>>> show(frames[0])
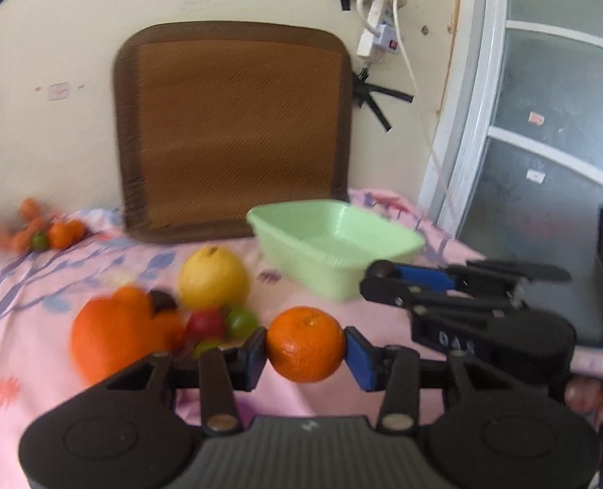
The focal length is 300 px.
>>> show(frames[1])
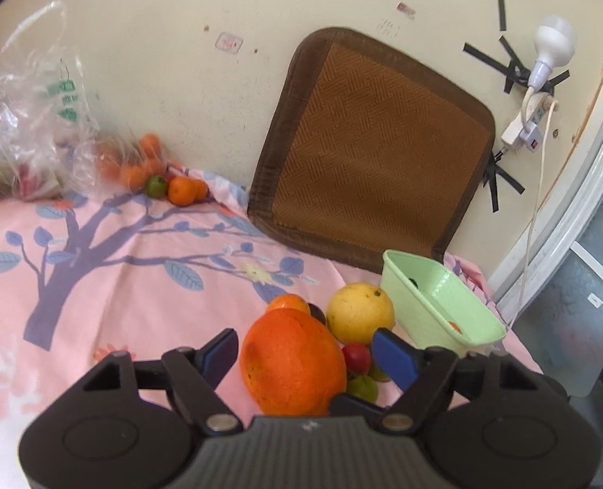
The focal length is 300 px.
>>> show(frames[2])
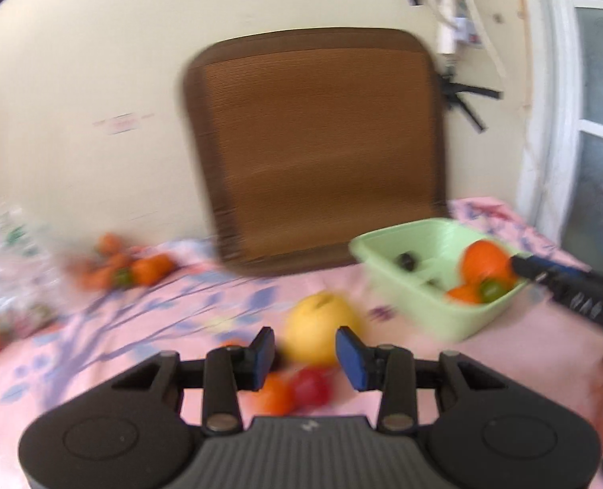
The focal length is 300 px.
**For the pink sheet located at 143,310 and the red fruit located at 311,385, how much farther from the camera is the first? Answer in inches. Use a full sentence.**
The distance from the camera to the pink sheet located at 143,310 exceeds that to the red fruit located at 311,385 by 4.9 in.

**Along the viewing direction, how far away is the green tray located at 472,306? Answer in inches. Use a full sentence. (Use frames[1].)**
The distance from the camera to the green tray located at 472,306 comes out to 15.6 in.

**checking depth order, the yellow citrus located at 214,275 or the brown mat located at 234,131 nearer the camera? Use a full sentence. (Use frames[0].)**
Checking the yellow citrus located at 214,275 against the brown mat located at 234,131, the one with less depth is the yellow citrus.

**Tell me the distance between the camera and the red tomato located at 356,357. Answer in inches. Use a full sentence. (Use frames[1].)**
The red tomato located at 356,357 sits 8.6 in from the camera.

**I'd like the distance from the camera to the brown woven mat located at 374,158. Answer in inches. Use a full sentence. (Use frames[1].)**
Judging by eye, the brown woven mat located at 374,158 is 17.2 in from the camera.

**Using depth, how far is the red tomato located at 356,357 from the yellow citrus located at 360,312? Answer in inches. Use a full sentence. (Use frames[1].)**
Between the red tomato located at 356,357 and the yellow citrus located at 360,312, the distance is 1.6 in.

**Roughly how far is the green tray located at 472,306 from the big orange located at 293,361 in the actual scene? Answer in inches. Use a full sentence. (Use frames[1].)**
The distance separating the green tray located at 472,306 and the big orange located at 293,361 is roughly 14.3 in.

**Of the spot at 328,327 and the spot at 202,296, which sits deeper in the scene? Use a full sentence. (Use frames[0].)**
Out of the spot at 328,327 and the spot at 202,296, the one further from the camera is the spot at 202,296.

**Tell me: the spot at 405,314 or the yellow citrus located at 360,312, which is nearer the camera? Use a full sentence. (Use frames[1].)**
When the spot at 405,314 and the yellow citrus located at 360,312 are compared by distance to the camera, the closer is the yellow citrus located at 360,312.

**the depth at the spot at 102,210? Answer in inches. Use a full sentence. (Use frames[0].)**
The spot at 102,210 lies at roughly 14.6 in from the camera.

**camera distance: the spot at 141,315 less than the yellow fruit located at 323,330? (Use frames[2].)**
nope

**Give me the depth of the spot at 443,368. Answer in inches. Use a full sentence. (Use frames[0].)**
The spot at 443,368 sits 3.4 in from the camera.

